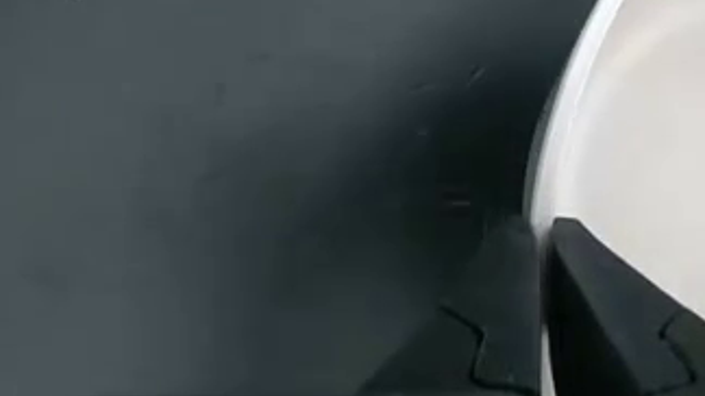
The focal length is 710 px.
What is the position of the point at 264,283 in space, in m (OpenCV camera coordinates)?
(-0.028, 0.029, 0.252)

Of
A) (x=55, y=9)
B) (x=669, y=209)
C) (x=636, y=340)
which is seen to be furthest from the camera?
(x=55, y=9)

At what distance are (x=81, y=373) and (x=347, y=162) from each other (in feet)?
0.352

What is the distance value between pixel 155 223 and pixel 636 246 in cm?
15.6

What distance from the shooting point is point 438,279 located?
0.846ft

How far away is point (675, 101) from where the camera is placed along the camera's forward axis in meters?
0.160

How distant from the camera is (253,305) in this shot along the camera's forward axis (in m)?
0.252

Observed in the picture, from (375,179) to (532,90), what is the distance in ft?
0.222

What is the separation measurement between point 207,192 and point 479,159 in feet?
0.312

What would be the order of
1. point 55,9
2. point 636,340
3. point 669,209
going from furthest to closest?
point 55,9
point 669,209
point 636,340

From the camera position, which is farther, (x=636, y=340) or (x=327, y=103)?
(x=327, y=103)

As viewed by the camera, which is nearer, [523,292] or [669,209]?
[523,292]

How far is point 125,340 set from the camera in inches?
9.78

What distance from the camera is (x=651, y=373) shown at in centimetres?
6.0

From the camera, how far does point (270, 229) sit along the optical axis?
0.251 m

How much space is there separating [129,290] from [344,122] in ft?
0.290

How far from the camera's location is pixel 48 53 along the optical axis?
0.787 ft

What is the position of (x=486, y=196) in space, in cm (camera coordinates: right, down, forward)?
(5.0, 0.0, 25.8)

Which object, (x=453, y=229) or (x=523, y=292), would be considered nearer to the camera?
(x=523, y=292)

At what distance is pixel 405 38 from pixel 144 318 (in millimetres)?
128

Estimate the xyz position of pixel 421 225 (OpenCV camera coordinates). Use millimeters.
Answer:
(25, 10, 256)

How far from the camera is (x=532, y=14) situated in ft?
0.835

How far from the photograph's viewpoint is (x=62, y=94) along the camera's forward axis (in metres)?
0.241
